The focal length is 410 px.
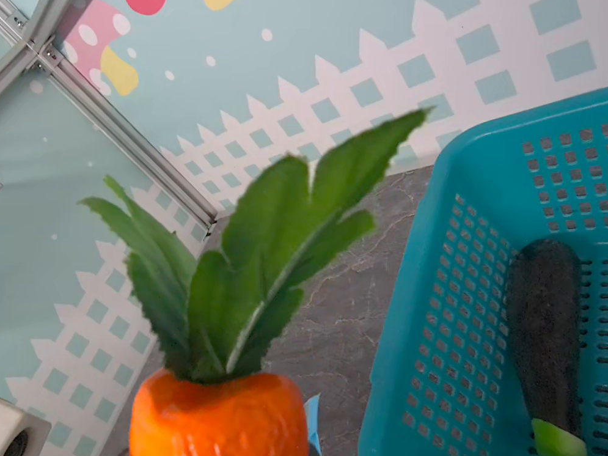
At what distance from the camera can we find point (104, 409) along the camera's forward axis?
633mm

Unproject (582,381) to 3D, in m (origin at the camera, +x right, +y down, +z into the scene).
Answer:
(0.173, 0.093, 0.305)

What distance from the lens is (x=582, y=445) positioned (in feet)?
0.870

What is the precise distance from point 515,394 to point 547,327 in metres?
0.051

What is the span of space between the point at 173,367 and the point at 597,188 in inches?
13.36

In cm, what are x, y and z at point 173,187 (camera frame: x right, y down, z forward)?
(-25.8, -7.5, 77.3)

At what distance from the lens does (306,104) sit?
1.851ft

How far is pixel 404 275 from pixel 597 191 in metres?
0.145

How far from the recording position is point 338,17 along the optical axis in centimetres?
46.4

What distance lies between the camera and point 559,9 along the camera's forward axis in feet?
1.342

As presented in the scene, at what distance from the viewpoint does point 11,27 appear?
22.50 inches

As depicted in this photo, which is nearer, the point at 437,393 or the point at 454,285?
the point at 437,393

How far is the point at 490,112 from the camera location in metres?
0.497

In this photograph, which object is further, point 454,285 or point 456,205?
point 456,205

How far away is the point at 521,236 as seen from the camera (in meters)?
0.367

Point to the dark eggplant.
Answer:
(544,327)

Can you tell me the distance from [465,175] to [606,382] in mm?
150

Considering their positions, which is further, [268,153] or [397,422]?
[268,153]
